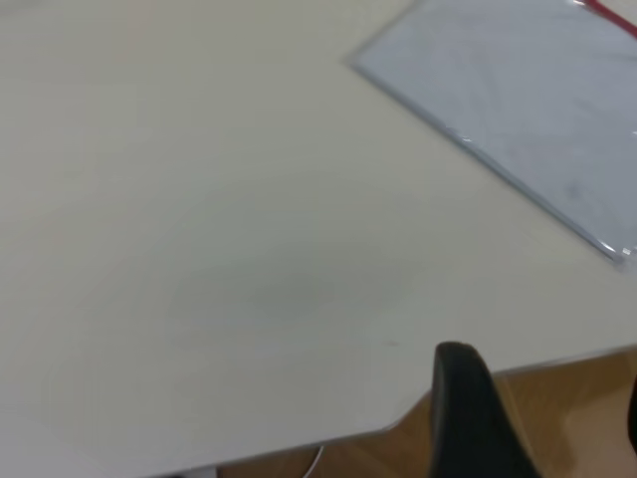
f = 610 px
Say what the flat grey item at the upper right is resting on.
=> The flat grey item is on the pale tabletop.
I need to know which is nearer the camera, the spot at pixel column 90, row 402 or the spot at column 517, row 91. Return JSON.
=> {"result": "spot at pixel column 90, row 402"}
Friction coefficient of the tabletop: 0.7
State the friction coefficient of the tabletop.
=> The friction coefficient of the tabletop is 0.7.
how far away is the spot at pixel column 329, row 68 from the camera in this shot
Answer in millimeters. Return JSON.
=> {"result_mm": 608}
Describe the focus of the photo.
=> The photo is somewhat soft and blurry.
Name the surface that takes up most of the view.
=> A pale, smooth tabletop
